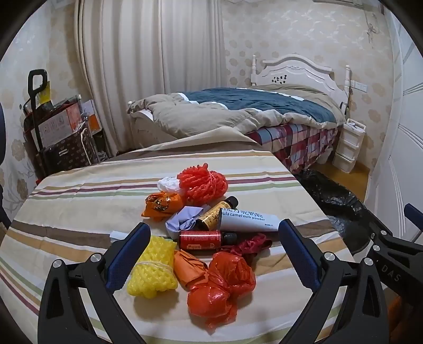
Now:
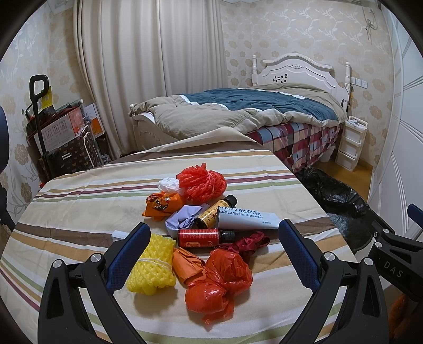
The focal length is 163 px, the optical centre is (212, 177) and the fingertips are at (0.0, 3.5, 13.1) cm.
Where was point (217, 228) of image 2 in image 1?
[218, 230]
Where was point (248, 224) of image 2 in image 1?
[250, 226]
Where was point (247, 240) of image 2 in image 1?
[250, 242]
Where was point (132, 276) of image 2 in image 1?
[133, 280]
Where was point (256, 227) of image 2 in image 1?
[258, 230]
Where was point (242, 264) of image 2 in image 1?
[246, 267]
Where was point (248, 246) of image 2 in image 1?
[251, 249]
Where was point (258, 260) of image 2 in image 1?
[260, 263]
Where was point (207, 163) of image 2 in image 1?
[209, 163]
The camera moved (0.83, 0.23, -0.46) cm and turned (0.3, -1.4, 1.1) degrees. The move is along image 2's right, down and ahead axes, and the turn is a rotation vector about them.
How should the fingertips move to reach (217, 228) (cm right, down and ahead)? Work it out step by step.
Match in image 1: (218, 230)
Lens distortion: small
Without the rotation = (218, 230) rotated by (-0.3, 1.4, -1.1) degrees = (223, 231)
Shift in x = 223 - 217 = 6 px, too small to triangulate
Depth ≈ 19.8 cm
Right of the camera ≈ 0.6 cm
Down from the camera ≈ 6.4 cm
Offset = (right, down, depth) - fingertips = (0.6, 6.4, 19.8) - (0.0, 3.5, 13.1) = (0.6, 2.9, 6.7) cm
Between the fingers? no
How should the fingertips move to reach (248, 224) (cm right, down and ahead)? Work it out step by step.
Match in image 1: (250, 226)
Lens distortion: small
Without the rotation = (250, 226) rotated by (-0.3, 1.4, -1.1) degrees = (255, 226)
Shift in x = 255 - 248 = 7 px, too small to triangulate
Depth ≈ 19.5 cm
Right of the camera ≈ 4.6 cm
Down from the camera ≈ 5.8 cm
Offset = (right, down, depth) - fingertips = (4.6, 5.8, 19.5) - (0.0, 3.5, 13.1) = (4.6, 2.3, 6.4) cm
Between the fingers? no
